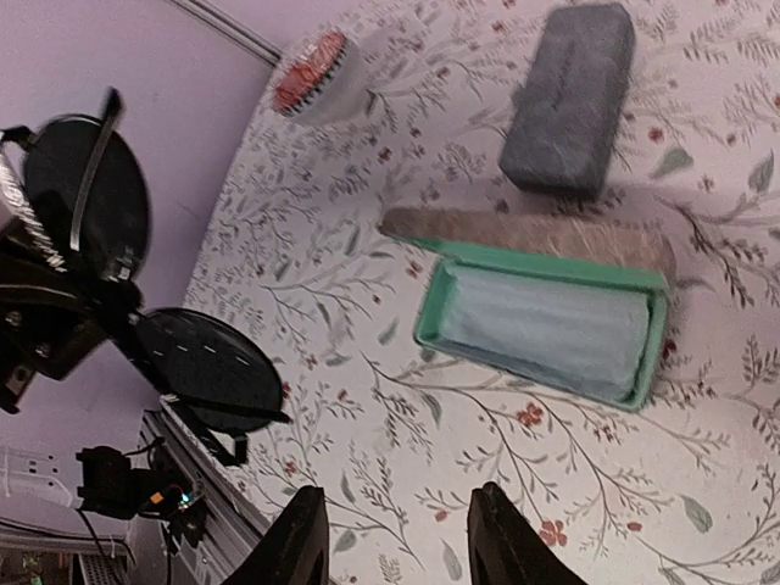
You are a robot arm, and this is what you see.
Question: Is the light blue cloth at (575, 338) found on the right side of the jaws from the camera's view? (yes/no)
Answer: Yes.

Question: Report the distance the light blue cloth at (575, 338) lies ahead of the fingertips along the gripper's heading.
Answer: About 5.1 in.

